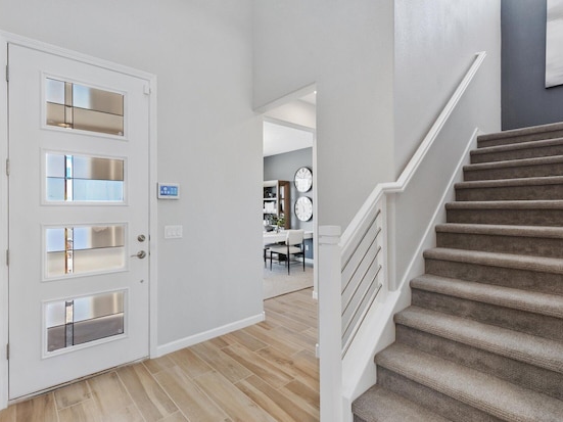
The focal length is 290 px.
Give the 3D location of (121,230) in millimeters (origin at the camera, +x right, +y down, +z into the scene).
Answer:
(-1319, 159, 2304)

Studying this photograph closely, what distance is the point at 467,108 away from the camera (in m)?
2.89

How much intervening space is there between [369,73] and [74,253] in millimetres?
2556

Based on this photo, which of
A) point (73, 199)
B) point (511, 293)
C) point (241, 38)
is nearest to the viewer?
point (511, 293)

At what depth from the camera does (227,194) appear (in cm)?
298

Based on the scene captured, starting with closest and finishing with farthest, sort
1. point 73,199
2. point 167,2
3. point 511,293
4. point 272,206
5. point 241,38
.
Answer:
point 511,293
point 73,199
point 167,2
point 241,38
point 272,206

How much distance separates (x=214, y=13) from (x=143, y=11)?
72 centimetres

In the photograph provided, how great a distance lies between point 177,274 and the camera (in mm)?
2617

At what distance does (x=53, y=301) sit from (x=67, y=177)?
0.90m

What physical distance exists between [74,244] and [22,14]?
1.60 meters

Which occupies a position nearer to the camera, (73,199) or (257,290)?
(73,199)

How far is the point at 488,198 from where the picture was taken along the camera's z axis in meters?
2.49

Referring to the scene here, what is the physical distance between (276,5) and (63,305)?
327 centimetres

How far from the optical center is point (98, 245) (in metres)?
2.20

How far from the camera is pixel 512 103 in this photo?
12.5ft

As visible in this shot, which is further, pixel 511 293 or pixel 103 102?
pixel 103 102

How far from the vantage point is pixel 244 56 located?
10.2ft

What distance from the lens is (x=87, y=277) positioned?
2.13 metres

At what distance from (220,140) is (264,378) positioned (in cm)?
218

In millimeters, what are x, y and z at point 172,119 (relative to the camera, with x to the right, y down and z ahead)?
(-1002, -839, 2578)

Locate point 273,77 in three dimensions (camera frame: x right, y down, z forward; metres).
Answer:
(-0.09, -1.37, 2.93)

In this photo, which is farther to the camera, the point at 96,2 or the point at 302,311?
the point at 302,311

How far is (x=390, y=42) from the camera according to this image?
1966mm
